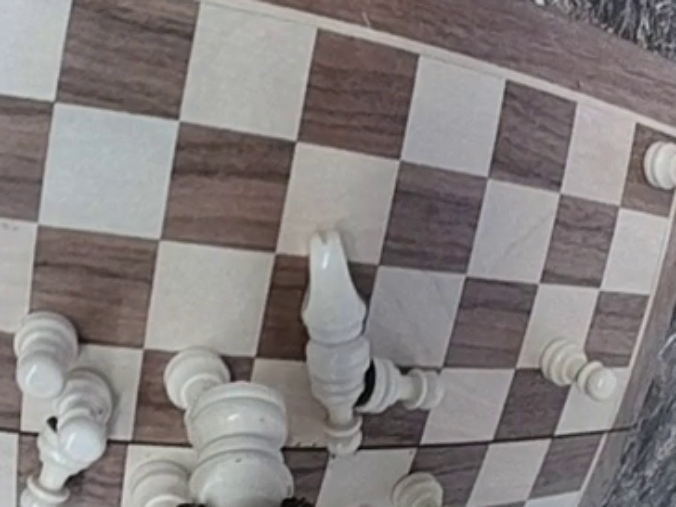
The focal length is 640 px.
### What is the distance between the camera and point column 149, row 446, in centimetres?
16.6 cm.

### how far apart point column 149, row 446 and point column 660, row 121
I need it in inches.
7.9 in.

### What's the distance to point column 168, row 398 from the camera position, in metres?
0.165 m.

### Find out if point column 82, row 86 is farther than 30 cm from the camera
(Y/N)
N.

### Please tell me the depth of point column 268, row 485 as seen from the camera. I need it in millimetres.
92 mm.

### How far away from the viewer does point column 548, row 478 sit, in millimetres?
234 mm.

